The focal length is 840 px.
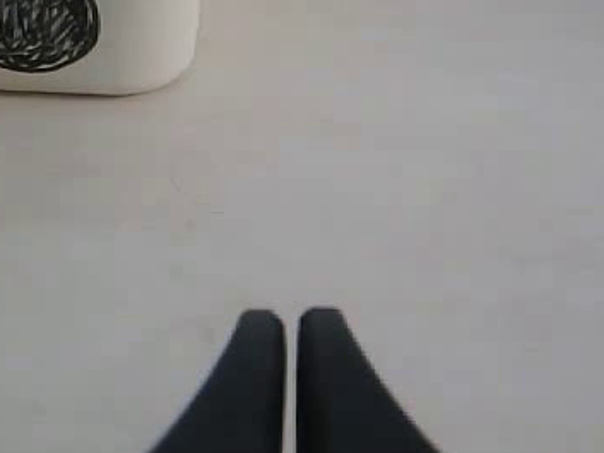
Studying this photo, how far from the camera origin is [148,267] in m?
0.379

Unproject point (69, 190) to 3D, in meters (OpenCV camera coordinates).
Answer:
(-0.113, -0.018, 0.412)

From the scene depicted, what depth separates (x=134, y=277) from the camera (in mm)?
372

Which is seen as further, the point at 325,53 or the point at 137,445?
the point at 325,53

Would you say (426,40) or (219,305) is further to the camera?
(426,40)

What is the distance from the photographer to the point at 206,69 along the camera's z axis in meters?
0.512

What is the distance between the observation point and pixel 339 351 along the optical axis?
10.4 cm

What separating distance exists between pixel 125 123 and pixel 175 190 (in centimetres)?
6.4

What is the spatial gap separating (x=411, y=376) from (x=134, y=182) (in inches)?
6.68

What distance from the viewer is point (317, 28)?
0.569 meters

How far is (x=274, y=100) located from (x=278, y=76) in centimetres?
2.9

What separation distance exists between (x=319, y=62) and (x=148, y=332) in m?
0.248

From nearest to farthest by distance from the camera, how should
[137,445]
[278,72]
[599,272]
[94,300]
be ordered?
[137,445], [94,300], [599,272], [278,72]

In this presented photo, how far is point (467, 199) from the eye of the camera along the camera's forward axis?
442 mm

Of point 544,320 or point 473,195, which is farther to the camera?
point 473,195

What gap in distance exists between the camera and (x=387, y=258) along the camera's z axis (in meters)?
0.400

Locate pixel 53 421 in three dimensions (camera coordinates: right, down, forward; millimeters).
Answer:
(-89, 70, 315)

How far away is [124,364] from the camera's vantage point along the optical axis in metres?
0.337

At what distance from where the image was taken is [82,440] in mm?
311

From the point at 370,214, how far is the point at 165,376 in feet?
0.459

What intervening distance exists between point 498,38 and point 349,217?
0.796 feet

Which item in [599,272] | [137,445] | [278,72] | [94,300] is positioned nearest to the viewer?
[137,445]

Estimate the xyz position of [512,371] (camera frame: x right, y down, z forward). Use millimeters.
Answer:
(87, 59, 356)
